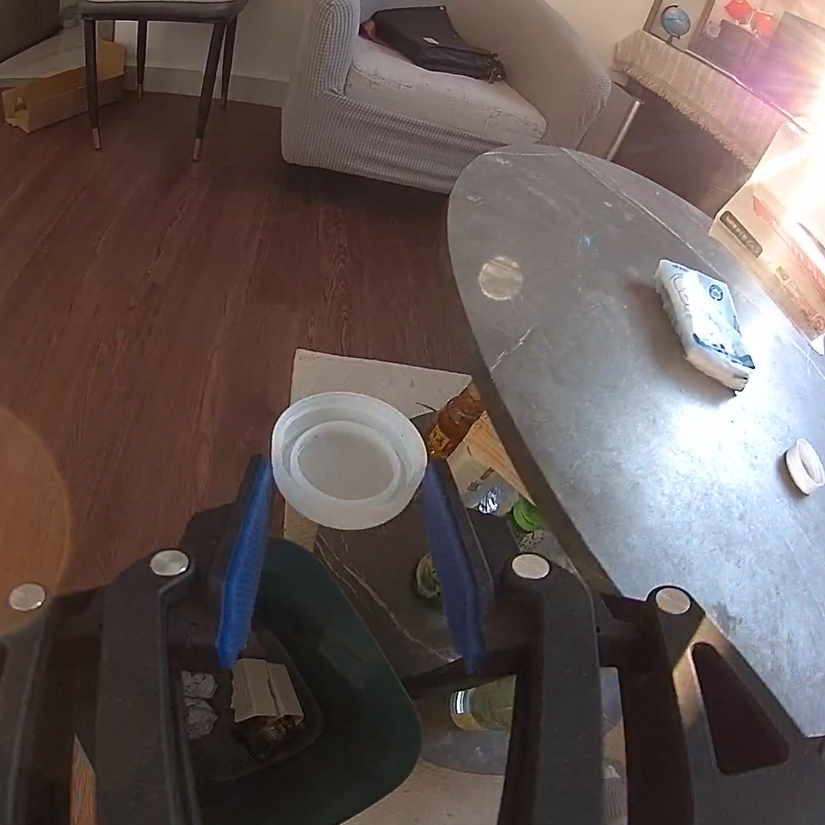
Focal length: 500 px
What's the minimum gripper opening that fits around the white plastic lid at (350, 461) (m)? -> Something like 0.040 m.
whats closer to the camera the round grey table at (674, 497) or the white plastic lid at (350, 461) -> The white plastic lid is closer to the camera.
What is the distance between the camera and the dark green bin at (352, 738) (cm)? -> I'd estimate 38.3 cm.
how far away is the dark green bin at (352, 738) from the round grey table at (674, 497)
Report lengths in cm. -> Best guess: 42.9 cm.
